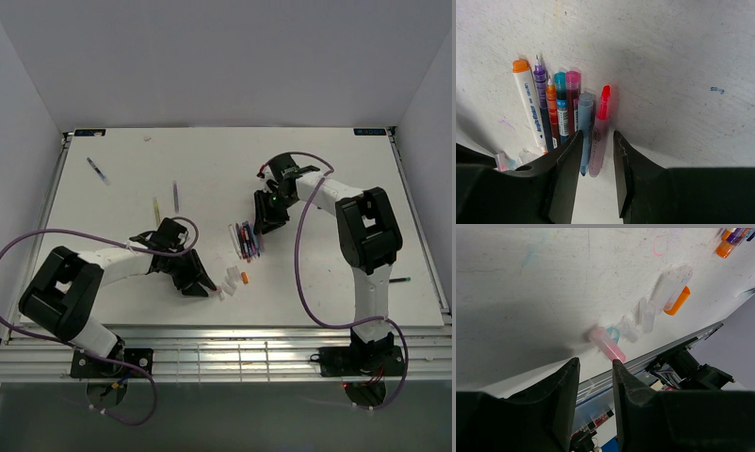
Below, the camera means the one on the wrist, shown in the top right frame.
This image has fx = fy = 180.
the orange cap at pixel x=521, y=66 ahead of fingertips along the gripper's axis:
3.8 centimeters.
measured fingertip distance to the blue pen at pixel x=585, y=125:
1.3 centimeters.
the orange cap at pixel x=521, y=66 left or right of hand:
Left.
